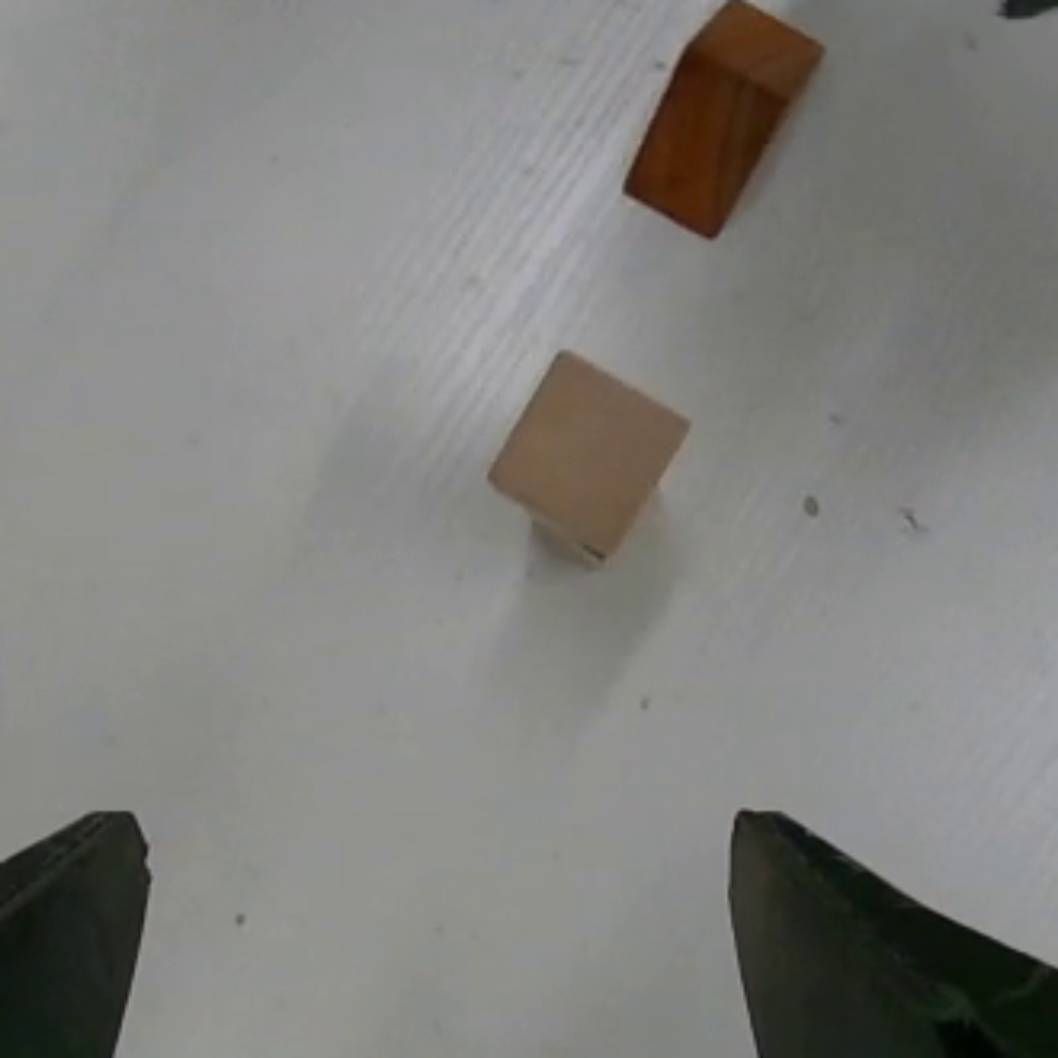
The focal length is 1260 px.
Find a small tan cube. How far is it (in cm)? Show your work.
Location: (591, 444)
Edge pixels: (543, 527), (626, 386)
Apparent span = √((626 − 543)² + (527 − 386)²) = 164 px
Actual span ≈ 3.2 cm
Distance from the camera = focal length × actual span ÷ apparent span = 1260 × 3.2 ÷ 164 = 24.6 cm
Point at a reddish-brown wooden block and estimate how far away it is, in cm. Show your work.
Location: (735, 81)
Edge pixels: (660, 213), (775, 16)
Apparent span = √((775 − 660)² + (213 − 16)²) = 228 px
Actual span ≈ 5.8 cm
Distance from the camera = focal length × actual span ÷ apparent span = 1260 × 5.8 ÷ 228 = 32.1 cm
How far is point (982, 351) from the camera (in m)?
0.338
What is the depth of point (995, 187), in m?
0.335
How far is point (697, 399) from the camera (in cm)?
34.5
